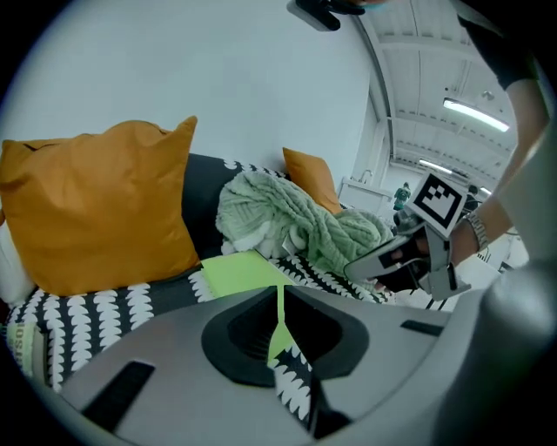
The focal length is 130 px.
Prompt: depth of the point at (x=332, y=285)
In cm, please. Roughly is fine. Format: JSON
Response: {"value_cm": 34}

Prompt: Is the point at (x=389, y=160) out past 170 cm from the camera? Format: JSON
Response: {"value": true}

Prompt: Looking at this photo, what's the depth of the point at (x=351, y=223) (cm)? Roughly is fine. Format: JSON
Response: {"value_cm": 36}

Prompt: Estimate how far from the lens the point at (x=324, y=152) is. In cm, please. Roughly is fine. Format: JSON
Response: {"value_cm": 87}

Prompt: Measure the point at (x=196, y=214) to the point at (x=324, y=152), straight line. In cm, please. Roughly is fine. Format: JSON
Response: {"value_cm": 92}

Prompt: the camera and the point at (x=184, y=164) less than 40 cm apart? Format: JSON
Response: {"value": true}

